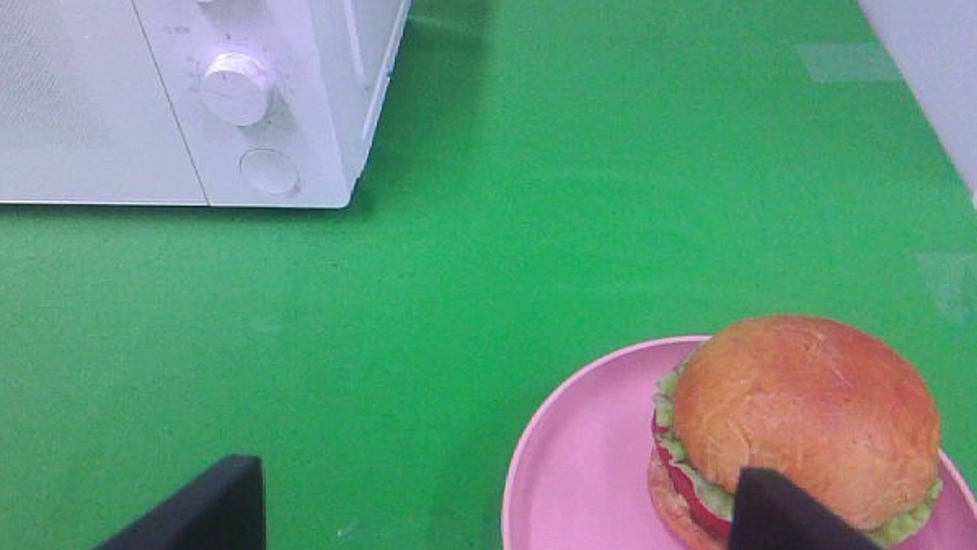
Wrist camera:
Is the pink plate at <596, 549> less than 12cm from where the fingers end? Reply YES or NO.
NO
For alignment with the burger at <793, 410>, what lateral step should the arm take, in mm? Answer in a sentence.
The left/right gap between the gripper fingers and the burger at <793, 410> measures 113mm right.
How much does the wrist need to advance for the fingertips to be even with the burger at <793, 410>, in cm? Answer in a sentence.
Measured along the approach axis, the fingertips are short of the burger at <793, 410> by 17.3cm.
